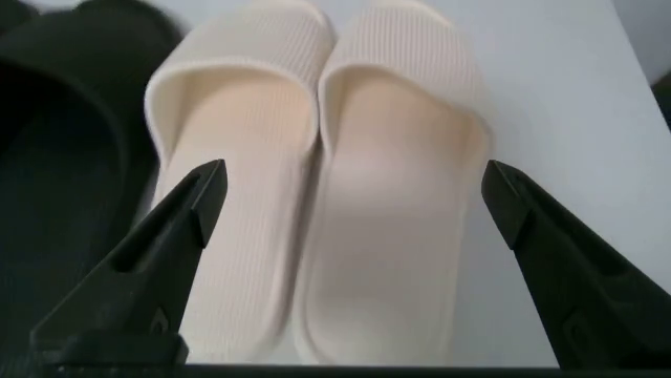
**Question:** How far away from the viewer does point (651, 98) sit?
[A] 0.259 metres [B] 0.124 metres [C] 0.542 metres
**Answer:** [A] 0.259 metres

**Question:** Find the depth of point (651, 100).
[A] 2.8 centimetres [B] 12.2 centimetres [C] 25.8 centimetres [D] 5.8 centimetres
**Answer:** [C] 25.8 centimetres

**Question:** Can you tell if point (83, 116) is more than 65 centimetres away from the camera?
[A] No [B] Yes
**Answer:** [A] No

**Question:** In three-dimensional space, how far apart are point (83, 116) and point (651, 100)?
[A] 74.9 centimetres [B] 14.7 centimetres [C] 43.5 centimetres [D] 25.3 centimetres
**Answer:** [C] 43.5 centimetres

